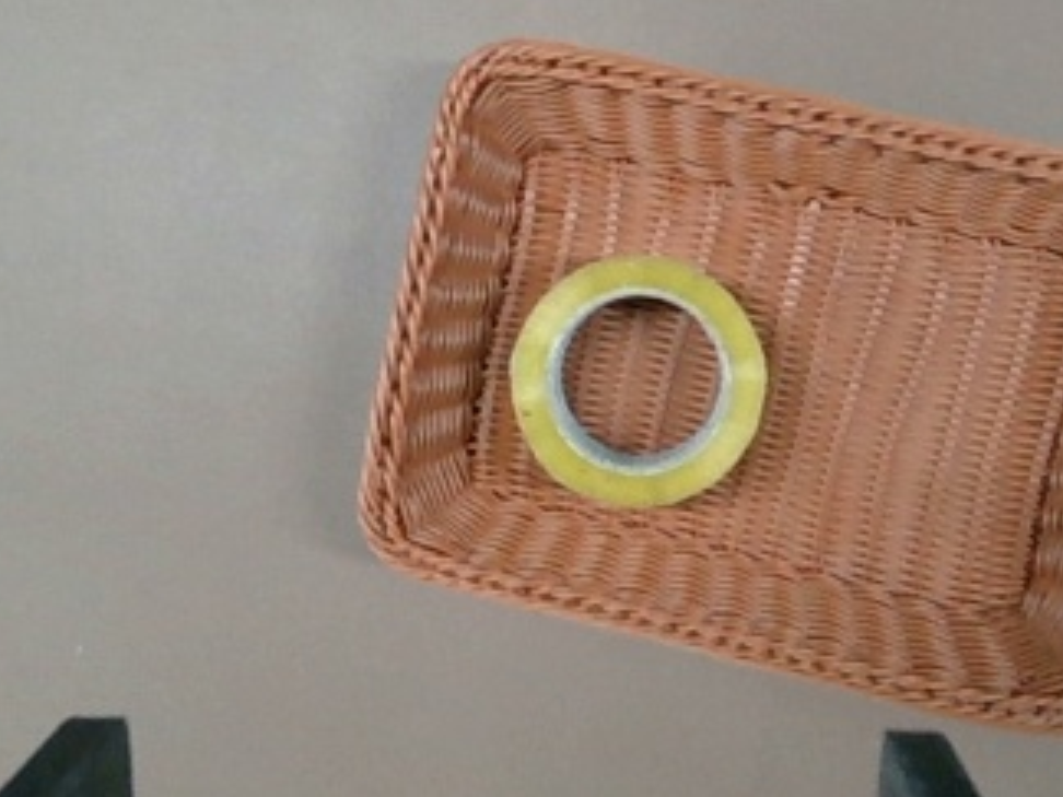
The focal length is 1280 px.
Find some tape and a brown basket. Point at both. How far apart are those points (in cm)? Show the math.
Tape: pixel (618, 477), depth ~ 59.1 cm
Brown basket: pixel (982, 306), depth ~ 60.0 cm
Offset across the image ~ 19.0 cm
Depth offset = 60.0 - 59.1 = 0.9 cm
Straight-line distance = sqrt(offset across the image**2 + depth offset**2) = sqrt(19.0**2 + 0.9**2) = 19.0 cm
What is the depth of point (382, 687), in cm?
63.2
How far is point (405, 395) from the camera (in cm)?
57.2
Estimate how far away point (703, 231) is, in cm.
61.5
